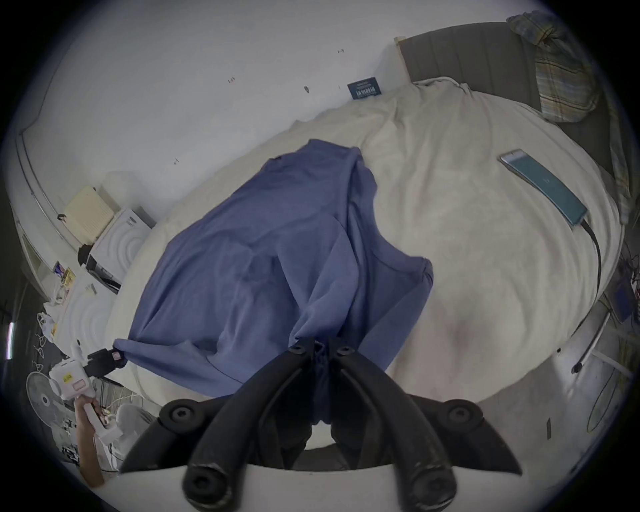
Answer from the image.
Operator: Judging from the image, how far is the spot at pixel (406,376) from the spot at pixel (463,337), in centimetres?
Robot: 5.5cm
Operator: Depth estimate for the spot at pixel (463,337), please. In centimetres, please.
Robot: 11.2cm
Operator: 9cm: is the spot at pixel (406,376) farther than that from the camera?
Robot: yes
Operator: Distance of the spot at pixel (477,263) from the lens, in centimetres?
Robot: 13.6cm
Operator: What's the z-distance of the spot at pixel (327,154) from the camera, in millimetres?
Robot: 335mm
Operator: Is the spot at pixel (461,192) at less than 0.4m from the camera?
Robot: yes
